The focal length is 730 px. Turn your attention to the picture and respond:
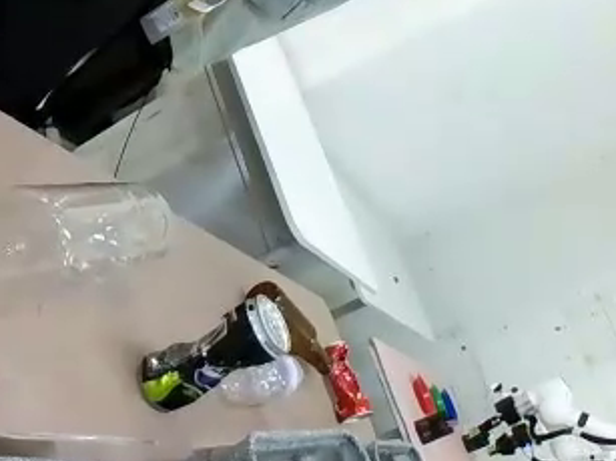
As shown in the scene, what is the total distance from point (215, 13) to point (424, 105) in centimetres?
136.5

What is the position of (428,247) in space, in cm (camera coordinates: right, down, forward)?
(58.6, 7.8, 351.8)

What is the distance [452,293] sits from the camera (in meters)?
3.461

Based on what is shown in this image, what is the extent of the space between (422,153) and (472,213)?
0.796 meters

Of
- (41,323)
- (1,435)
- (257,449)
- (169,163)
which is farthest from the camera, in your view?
(169,163)

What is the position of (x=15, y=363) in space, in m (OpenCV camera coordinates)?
(-0.203, 0.088, 0.469)

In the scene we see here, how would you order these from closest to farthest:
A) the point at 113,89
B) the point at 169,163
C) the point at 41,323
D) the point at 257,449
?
the point at 41,323, the point at 257,449, the point at 113,89, the point at 169,163

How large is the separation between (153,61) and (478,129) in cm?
172.3

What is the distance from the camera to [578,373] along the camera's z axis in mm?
3206

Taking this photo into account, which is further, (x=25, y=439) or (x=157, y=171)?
(x=157, y=171)

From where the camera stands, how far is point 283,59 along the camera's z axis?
2183 millimetres

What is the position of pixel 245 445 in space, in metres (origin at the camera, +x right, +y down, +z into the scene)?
(-0.048, 0.164, 0.539)

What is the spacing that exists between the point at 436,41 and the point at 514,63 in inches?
14.29

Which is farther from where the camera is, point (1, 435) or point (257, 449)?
point (257, 449)

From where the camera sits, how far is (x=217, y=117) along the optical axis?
2.219 metres

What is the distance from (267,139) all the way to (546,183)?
218.1 centimetres

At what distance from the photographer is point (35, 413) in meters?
0.463

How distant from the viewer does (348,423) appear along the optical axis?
1106 millimetres

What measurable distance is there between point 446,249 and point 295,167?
1.969 metres

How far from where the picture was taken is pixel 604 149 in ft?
10.354

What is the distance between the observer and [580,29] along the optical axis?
228.3cm

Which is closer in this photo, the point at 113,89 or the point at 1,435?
the point at 1,435

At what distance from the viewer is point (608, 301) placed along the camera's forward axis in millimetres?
3186
